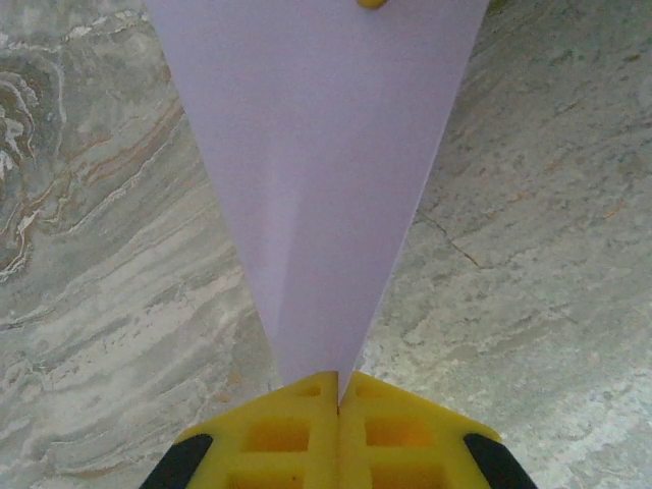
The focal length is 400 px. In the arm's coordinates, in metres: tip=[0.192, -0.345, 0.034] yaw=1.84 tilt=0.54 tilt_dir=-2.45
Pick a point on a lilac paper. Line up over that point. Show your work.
Lilac paper: pixel (318, 101)
Where the gripper would land: (350, 375)
Gap right in the image ≈ -0.007 m
Gap up in the image ≈ 0.075 m
Image right, in the arm's axes = (cos(yaw), sin(yaw)) = (cos(1.84), sin(1.84)) = (-0.266, 0.964)
Image up, in the arm's axes = (-sin(yaw), cos(yaw)) = (-0.964, -0.266)
Move = gap right × image right + gap up × image up = -0.007 × (-0.266, 0.964) + 0.075 × (-0.964, -0.266) = (-0.070, -0.027) m
Goal = tip + move = (0.192, -0.345) + (-0.070, -0.027) = (0.122, -0.372) m
Length of the move = √((-0.070)² + (-0.027)²) = 0.075 m
Lined up to begin with (within 0.02 m)? 0.075 ≥ 0.02, so no
